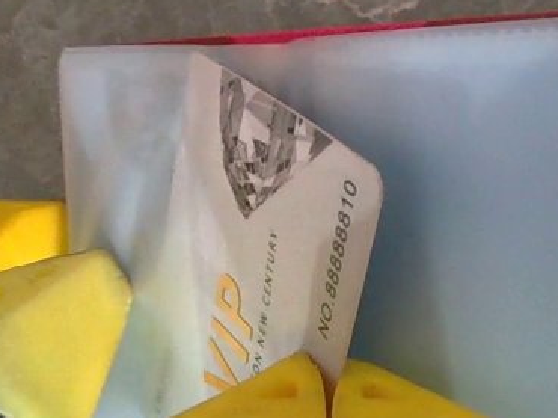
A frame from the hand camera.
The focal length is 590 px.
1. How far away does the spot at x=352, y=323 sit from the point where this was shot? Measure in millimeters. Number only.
86
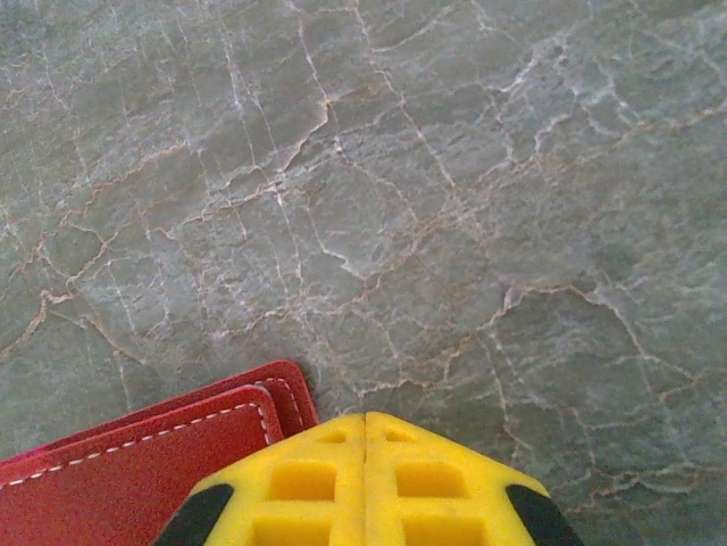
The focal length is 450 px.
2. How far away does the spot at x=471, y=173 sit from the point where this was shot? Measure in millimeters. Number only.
89
